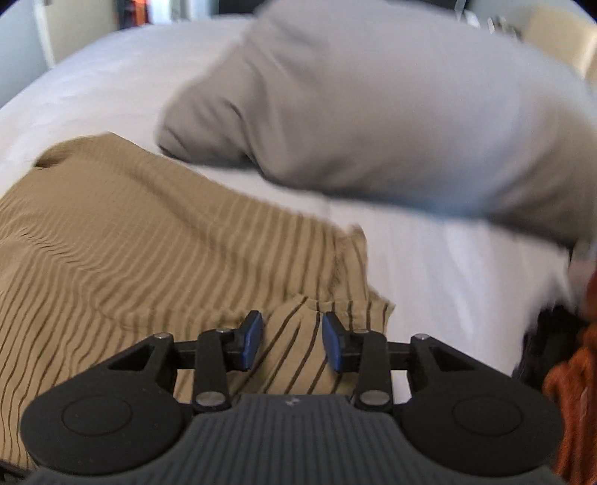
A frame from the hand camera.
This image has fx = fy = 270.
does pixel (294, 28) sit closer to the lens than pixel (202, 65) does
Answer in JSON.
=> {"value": true}
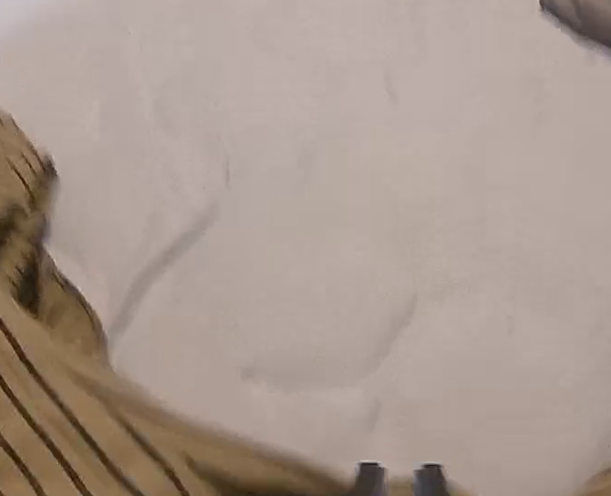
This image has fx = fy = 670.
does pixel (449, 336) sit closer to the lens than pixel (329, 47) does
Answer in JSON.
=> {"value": true}
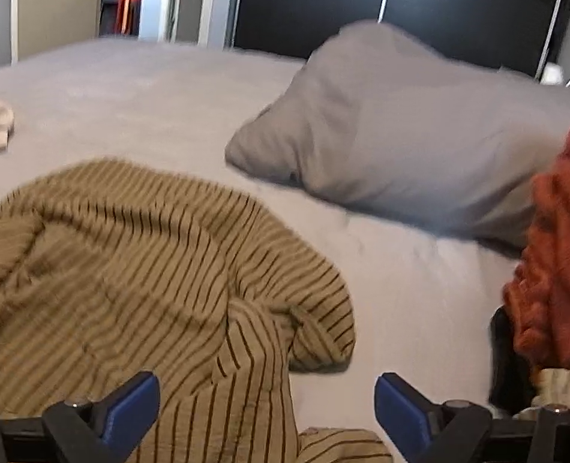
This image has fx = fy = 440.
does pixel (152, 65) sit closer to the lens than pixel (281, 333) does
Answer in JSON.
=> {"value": false}
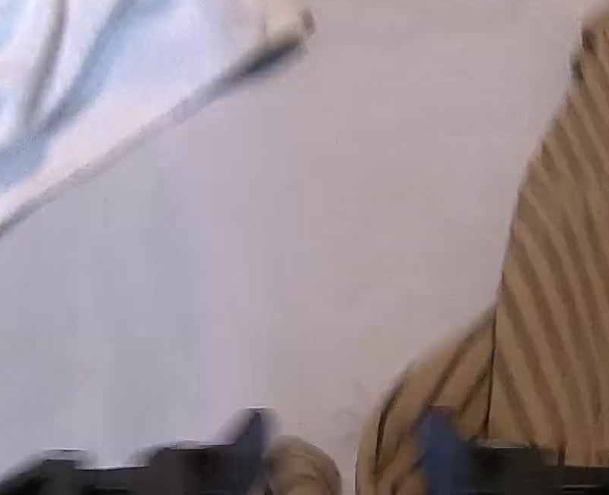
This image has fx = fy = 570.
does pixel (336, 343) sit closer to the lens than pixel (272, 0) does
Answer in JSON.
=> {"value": true}
